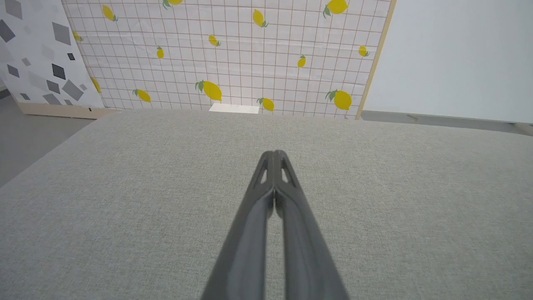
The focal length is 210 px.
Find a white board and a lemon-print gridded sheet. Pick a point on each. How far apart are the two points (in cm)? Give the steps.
White board: at (454, 70), depth ≈ 98.9 cm
Lemon-print gridded sheet: at (228, 55), depth ≈ 85.7 cm
Gap across the image ≈ 110.7 cm
Depth gap = 98.9 - 85.7 = 13.2 cm
Straight-line distance = √(gap across the image² + depth gap²) = √(110.7² + 13.2²) = 111.5 cm
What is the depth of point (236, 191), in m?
0.260
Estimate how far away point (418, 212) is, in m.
0.240
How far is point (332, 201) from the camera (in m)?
0.251
